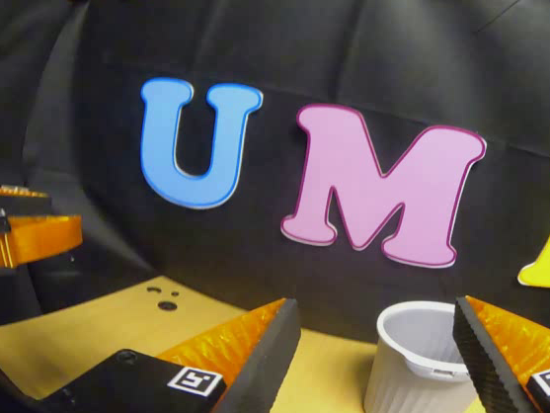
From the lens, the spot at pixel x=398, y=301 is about 63.3 cm away.
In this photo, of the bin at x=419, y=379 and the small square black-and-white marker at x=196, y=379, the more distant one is the bin.
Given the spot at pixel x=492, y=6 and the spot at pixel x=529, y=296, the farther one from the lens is the spot at pixel x=529, y=296.
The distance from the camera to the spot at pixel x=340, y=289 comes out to 68.4 cm.
